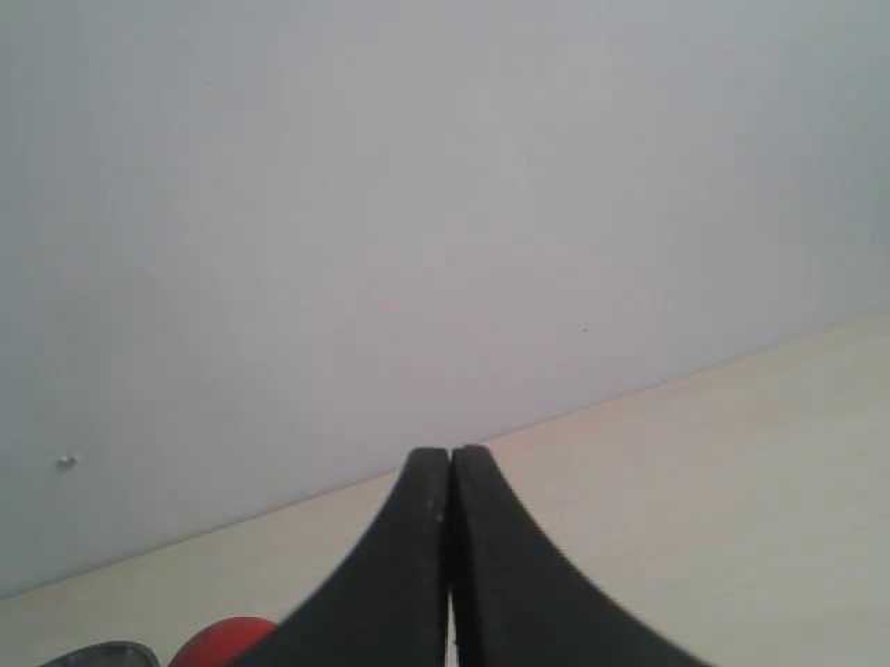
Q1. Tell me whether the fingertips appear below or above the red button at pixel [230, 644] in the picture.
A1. above

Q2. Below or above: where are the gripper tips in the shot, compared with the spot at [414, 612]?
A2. above

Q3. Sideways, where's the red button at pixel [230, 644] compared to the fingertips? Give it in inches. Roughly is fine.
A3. left: 5

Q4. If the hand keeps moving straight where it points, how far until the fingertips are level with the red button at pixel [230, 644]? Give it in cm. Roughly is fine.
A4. 21

